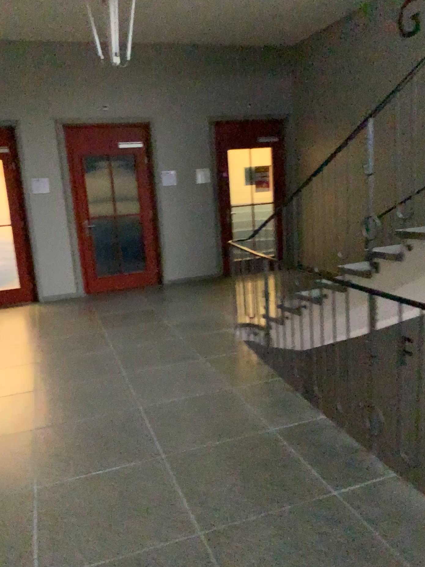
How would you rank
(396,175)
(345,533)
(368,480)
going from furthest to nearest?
(396,175) → (368,480) → (345,533)

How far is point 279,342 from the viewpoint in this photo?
432 cm

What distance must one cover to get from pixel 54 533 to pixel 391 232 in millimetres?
2649

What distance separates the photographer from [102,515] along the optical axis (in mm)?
2298

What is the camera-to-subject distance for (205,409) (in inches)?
130

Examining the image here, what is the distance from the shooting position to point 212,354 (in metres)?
4.34

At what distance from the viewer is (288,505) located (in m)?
2.29

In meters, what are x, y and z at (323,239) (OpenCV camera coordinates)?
(0.89, -0.35, 3.96)

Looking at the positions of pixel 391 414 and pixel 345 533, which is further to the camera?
pixel 391 414

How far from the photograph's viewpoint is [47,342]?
4932mm

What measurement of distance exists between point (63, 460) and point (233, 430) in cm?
100

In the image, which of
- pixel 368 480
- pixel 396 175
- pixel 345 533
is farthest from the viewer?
pixel 396 175

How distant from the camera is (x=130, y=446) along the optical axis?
9.48ft

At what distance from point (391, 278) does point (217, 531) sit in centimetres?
206

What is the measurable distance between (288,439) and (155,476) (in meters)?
0.80

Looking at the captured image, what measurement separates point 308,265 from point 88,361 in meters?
2.11

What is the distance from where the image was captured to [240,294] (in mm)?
4559

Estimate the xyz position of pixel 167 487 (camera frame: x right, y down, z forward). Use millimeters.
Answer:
(-229, 1027, 2480)

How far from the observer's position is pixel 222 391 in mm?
3577

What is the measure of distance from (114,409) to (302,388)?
52.3 inches

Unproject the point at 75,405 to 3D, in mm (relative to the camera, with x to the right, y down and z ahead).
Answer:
(-975, 863, 3487)

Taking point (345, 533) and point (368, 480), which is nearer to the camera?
point (345, 533)
